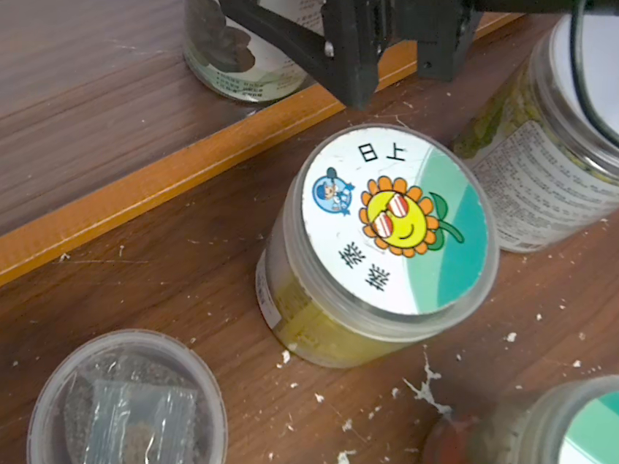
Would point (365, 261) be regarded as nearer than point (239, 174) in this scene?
Yes

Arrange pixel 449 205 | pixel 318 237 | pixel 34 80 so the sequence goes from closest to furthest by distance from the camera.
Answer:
1. pixel 318 237
2. pixel 449 205
3. pixel 34 80

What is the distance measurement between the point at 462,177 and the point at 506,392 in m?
0.128

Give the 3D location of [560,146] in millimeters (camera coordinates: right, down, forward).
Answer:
(111, -38, 248)

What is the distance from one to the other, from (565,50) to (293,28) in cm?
12.9

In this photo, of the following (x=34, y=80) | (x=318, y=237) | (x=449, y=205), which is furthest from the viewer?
(x=34, y=80)

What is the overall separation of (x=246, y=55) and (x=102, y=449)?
0.626 ft

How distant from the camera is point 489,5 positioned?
0.625 ft

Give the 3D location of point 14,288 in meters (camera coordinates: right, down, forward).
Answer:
(-0.150, 0.028, 0.230)

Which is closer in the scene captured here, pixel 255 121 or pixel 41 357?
pixel 41 357

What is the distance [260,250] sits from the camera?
0.910 feet

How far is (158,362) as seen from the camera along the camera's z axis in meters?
0.181

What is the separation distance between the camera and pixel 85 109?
273mm

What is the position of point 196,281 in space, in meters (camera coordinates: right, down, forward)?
(-0.062, 0.025, 0.260)

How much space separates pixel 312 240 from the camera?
192 millimetres

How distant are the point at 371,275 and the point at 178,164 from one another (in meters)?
0.126

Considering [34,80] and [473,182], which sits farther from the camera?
[34,80]

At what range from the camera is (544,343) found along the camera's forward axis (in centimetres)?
30.8

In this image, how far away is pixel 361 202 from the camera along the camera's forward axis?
0.203 m

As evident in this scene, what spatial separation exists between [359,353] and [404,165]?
78mm

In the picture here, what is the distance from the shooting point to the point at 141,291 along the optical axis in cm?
24.9

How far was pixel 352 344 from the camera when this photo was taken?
0.708 feet

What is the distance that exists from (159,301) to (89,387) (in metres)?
0.082
